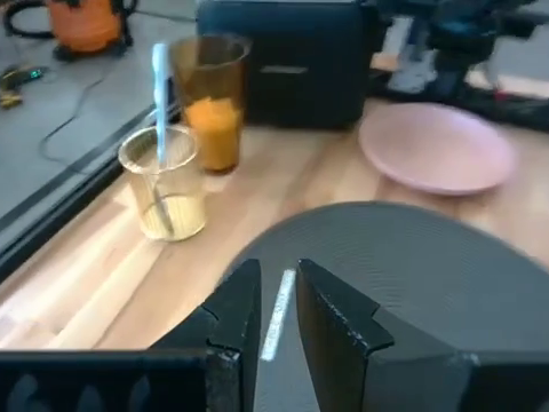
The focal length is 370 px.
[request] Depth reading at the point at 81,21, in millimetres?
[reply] 2566 mm.
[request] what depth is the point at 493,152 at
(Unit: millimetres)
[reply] 529 mm.
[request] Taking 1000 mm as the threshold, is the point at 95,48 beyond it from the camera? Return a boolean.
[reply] True
